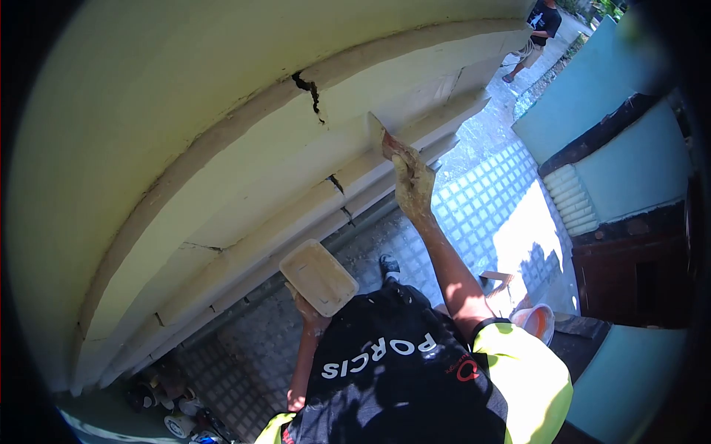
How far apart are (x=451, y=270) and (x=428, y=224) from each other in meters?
0.103

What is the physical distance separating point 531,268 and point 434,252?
172.4 cm

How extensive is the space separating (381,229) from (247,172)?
1370 millimetres

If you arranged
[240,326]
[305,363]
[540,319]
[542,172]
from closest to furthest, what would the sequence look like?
[305,363] → [540,319] → [240,326] → [542,172]

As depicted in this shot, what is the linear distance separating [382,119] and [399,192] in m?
0.140

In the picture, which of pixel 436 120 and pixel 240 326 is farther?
pixel 240 326

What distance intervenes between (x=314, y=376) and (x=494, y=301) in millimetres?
1077

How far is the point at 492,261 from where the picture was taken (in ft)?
4.901

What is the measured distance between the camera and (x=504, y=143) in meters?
1.625

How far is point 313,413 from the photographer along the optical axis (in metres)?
0.216

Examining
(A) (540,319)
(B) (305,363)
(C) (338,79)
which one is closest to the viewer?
(C) (338,79)

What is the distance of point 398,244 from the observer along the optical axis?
1536 millimetres

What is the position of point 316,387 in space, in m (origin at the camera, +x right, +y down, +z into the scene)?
(-0.059, 0.251, 0.278)

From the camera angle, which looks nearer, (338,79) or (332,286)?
(338,79)

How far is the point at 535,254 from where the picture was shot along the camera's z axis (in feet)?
4.844

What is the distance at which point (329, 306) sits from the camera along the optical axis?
508 millimetres

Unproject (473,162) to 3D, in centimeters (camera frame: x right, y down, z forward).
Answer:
(96.0, -49.3, 162.9)

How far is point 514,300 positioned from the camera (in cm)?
100.3

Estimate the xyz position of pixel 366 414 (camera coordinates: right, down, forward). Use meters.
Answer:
(0.013, 0.217, 0.190)

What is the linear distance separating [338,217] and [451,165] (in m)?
1.259

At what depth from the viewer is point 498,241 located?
151.0cm

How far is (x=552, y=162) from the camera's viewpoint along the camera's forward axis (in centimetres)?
135.8
